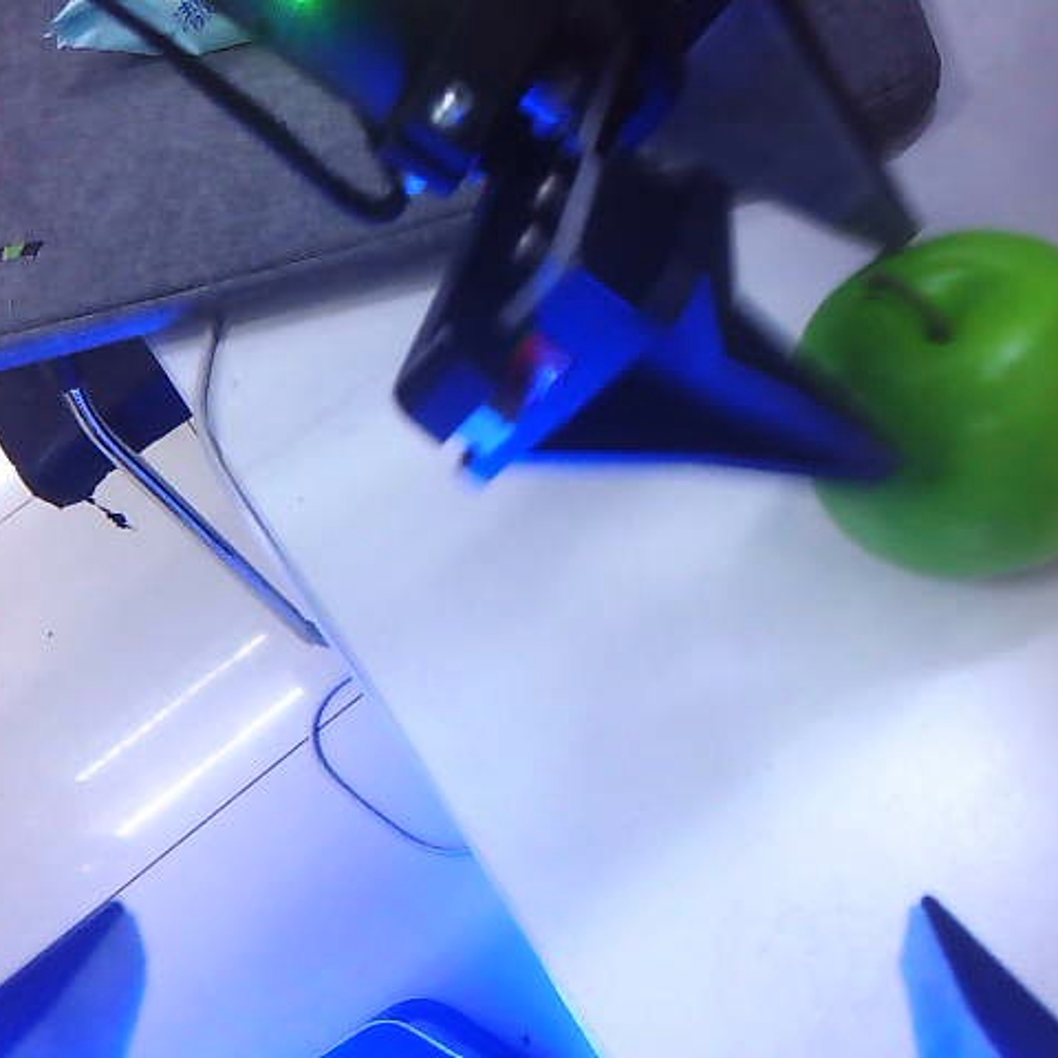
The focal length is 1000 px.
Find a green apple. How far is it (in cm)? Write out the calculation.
Position in the image: (984, 347)
Opposite edges: (952, 237), (1000, 571)
Span in pixels = √((1000 - 952)² + (571 - 237)²) = 337 px
Physical span ≈ 7.5 cm
Depth = focal length · physical span / span in pixels = 1000 · 7.5 / 337 = 22.3 cm
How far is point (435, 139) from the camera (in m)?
0.170
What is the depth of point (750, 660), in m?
0.275
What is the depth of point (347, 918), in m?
1.041
